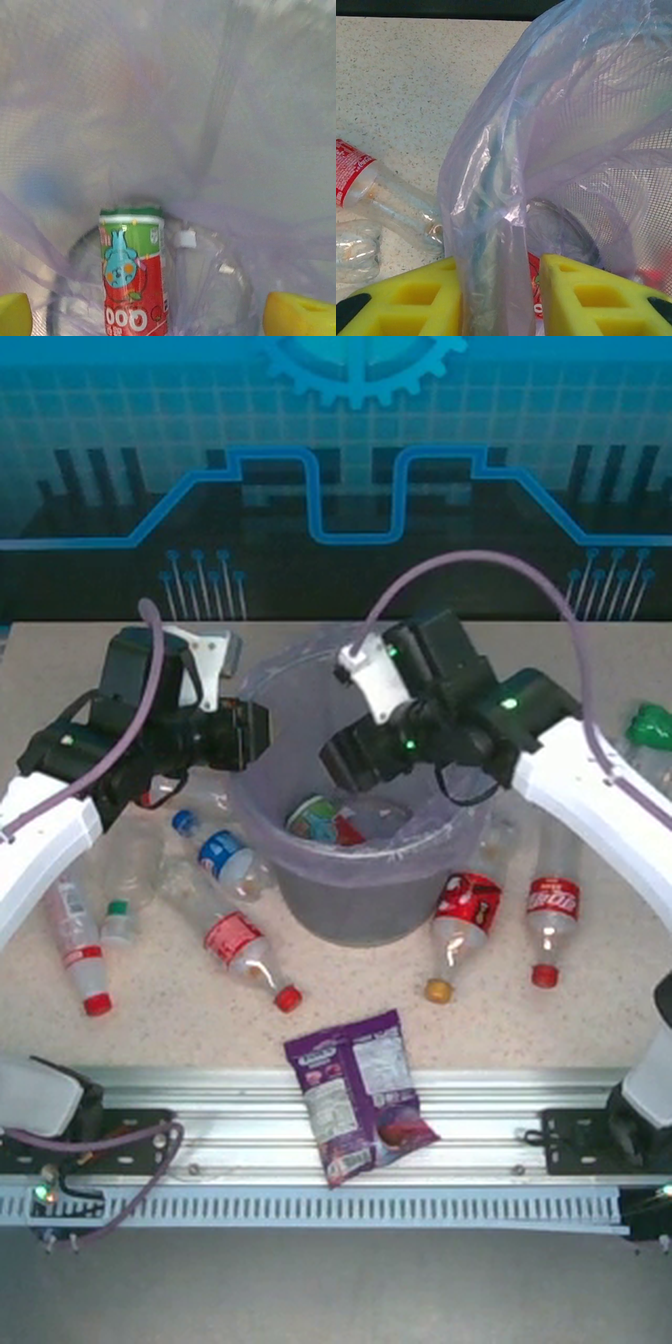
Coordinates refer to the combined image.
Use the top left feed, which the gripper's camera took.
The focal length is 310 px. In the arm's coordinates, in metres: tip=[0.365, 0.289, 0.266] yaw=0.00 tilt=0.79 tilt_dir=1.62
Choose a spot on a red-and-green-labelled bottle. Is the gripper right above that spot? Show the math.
Red-and-green-labelled bottle: pixel (131, 277)
Where the gripper would land: (156, 301)
Error right in the picture ≈ -0.021 m
Error up in the picture ≈ 0.021 m
Picture right, in the arm's axes = (cos(yaw), sin(yaw)) = (cos(0.00), sin(0.00)) = (1.000, 0.000)
Picture up, in the arm's axes = (-sin(yaw), cos(yaw)) = (0.000, 1.000)
Move = error right × picture right + error up × picture up = -0.021 × (1.000, 0.000) + 0.021 × (0.000, 1.000) = (-0.021, 0.021) m
New position = tip + move = (0.365, 0.289) + (-0.021, 0.021) = (0.344, 0.310) m
Length of the move = √((-0.021)² + 0.021²) = 0.030 m
Lined up (within 0.02 m)? 0.030 ≥ 0.02, so no
